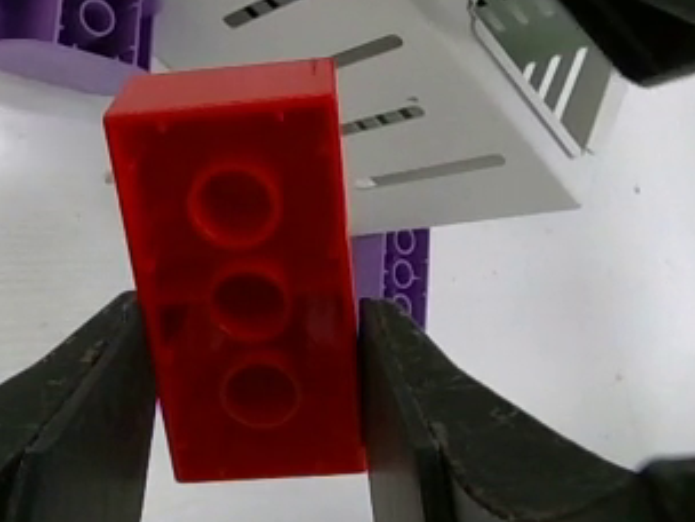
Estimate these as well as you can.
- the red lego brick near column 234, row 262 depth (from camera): 5.2 in
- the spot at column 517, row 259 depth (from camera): 20.3 in
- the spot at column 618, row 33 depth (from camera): 9.9 in
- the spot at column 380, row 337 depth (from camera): 4.8 in
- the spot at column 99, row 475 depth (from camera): 4.1 in
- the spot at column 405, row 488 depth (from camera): 3.6 in
